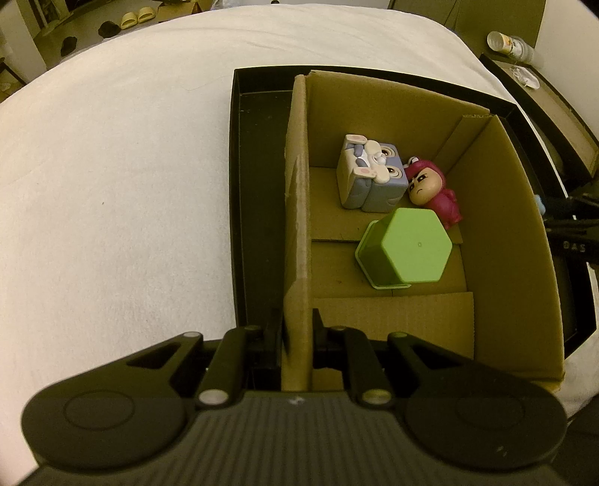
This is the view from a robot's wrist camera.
point (437, 48) vs point (374, 222) nearer	point (374, 222)
distance from camera to point (134, 217)	201 millimetres
sensor-to-point (111, 47) distance	294 millimetres
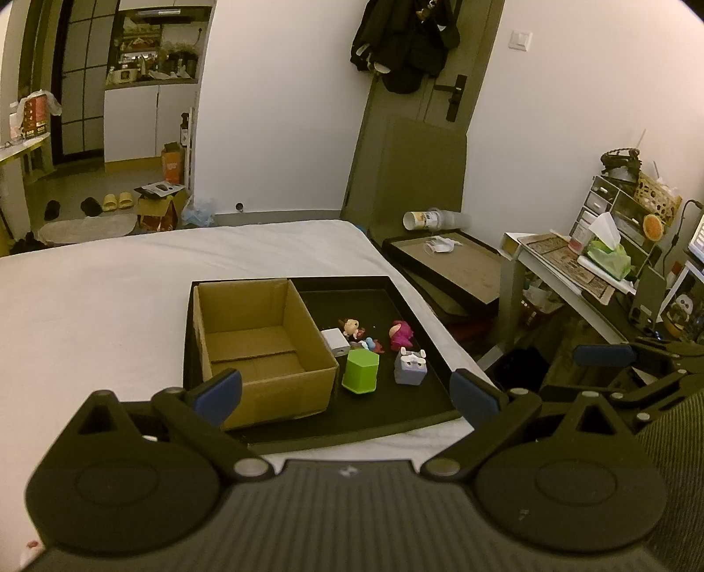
point (97, 122) vs point (185, 174) nearer	point (185, 174)
distance from camera to point (402, 290)	711 millimetres
sensor-to-point (181, 48) distance	1965 millimetres
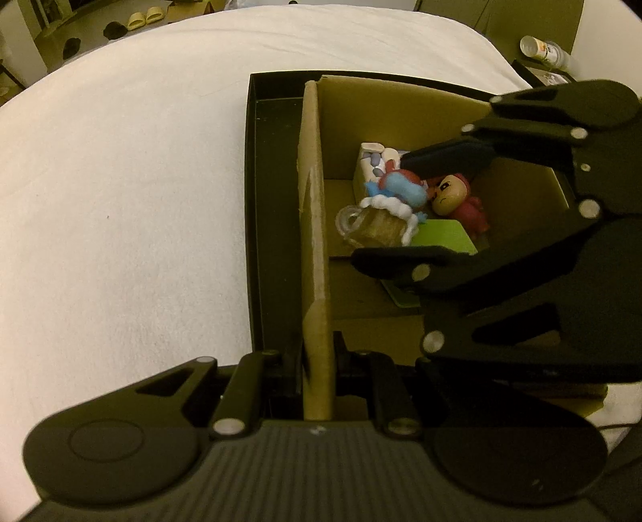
point (213, 144) vs point (132, 343) nearer	point (132, 343)
distance from camera to point (254, 312)	179 millimetres
sensor-to-point (525, 106) distance	94 millimetres
